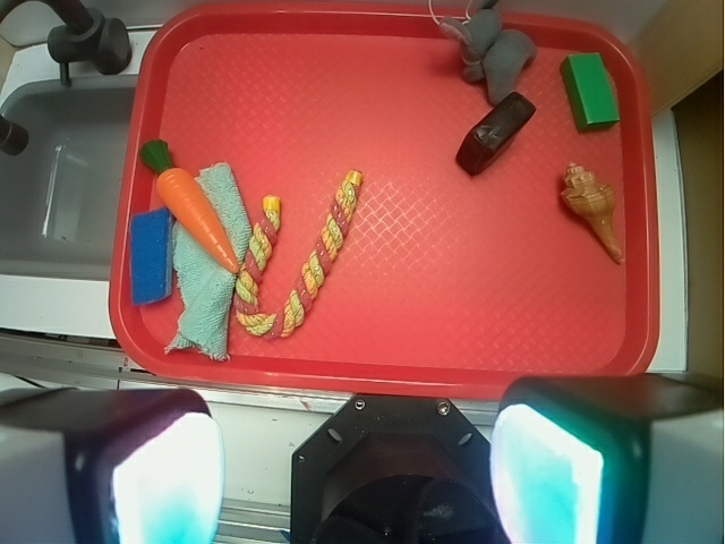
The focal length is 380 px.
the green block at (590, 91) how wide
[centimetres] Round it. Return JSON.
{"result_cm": 4}
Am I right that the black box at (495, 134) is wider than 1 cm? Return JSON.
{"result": true}
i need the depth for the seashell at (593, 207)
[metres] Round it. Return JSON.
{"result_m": 0.25}
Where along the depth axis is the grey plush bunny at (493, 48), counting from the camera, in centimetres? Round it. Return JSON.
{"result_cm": 26}
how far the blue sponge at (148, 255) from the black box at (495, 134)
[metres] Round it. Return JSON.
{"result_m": 0.26}
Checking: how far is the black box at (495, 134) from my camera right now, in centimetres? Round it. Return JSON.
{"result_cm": 24}
